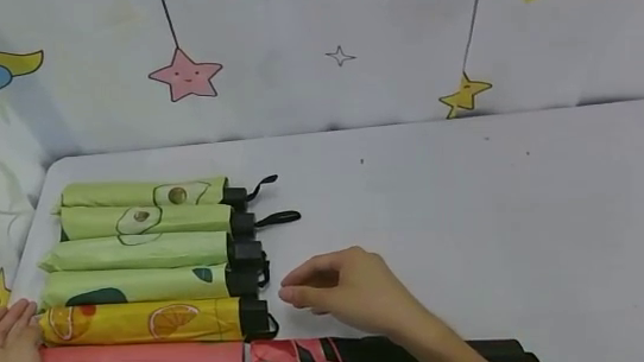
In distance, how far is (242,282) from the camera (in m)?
0.652

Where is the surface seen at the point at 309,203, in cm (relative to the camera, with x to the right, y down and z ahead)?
(-2.0, 3.3, 76.4)

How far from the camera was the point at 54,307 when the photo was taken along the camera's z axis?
0.625 meters

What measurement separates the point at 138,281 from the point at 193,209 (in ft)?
0.400

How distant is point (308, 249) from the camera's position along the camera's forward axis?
72.4 centimetres

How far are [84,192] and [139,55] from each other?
234mm

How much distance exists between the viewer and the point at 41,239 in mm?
728

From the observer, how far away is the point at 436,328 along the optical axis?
1.682 feet

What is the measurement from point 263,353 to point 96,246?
10.11 inches

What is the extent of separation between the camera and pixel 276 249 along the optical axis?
72.1 cm

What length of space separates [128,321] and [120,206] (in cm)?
19.0

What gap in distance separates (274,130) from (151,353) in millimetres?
400

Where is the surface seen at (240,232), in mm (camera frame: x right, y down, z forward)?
(-103, 73, 704)

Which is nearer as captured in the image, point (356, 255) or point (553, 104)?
point (356, 255)

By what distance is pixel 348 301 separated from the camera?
0.535 m

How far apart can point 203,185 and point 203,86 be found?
0.157 metres

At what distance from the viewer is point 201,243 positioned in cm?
67.2

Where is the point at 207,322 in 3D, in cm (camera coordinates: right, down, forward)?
(-12.7, 17.3, 61.7)

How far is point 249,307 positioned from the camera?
2.107 feet
